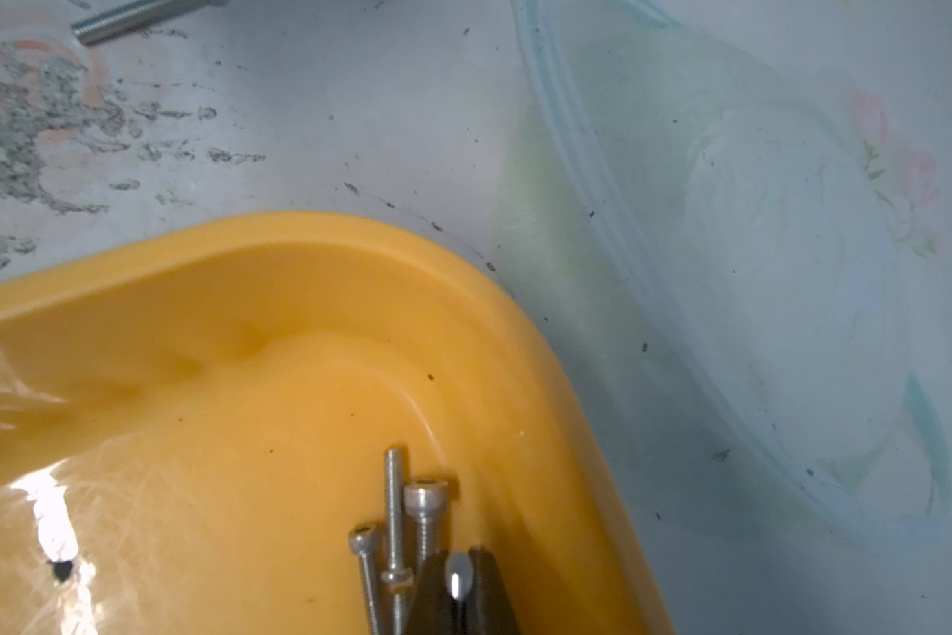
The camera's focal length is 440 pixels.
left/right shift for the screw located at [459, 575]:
Right by 0.002 m.
